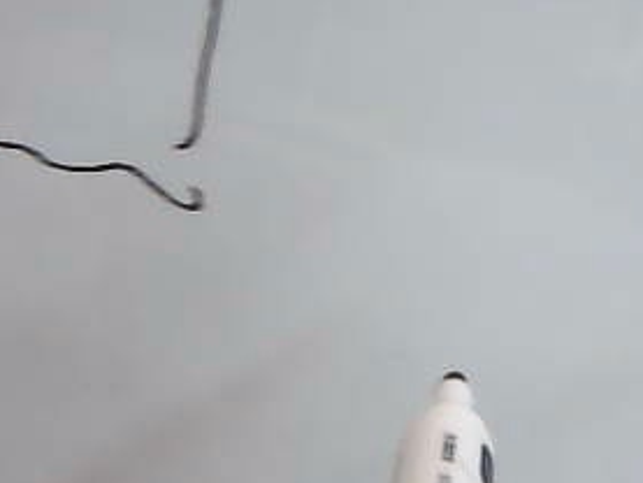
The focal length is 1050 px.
> In this picture, how far from the camera is the spot at pixel (45, 442)?
Close to 0.395 meters.
> What's the camera's distance to the spot at pixel (395, 284)?
0.326 meters from the camera.
> Looking at this photo, what's the depth of the spot at pixel (509, 372)?
Approximately 0.322 meters.
> i need the depth for the spot at pixel (244, 340)
Somewhere near 0.352 meters.
> How far from the camera would you say the spot at pixel (398, 177) is?
Maybe 0.315 meters.
